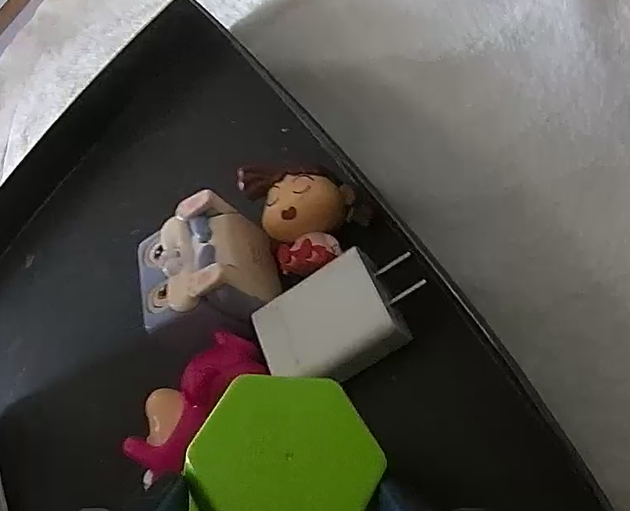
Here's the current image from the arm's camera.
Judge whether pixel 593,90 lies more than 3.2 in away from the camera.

Yes.

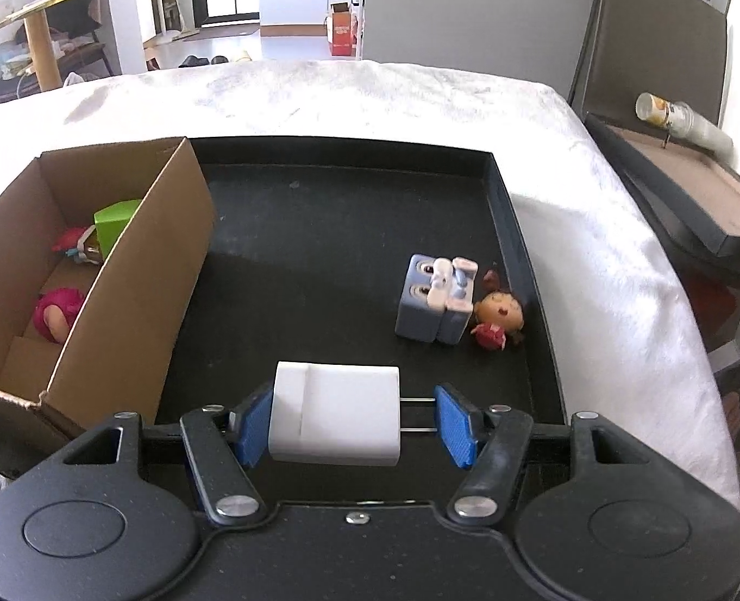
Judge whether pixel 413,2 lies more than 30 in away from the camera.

Yes.

